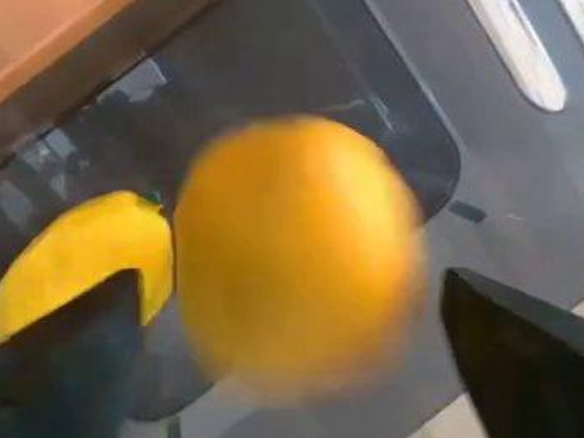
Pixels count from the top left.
1. Tell me the sideways offset of the grey basket seen at column 547, row 182 relative to the end effector.
11.4cm right.
2. how far in front of the tool tip is the grey basket seen at column 547, row 182, along the approach
12.6cm.
3. Break down the path from the hand to the lemon seen at column 296, row 255 into its three gripper-frame parts.
0.1cm left; 0.0cm up; 1.6cm forward.
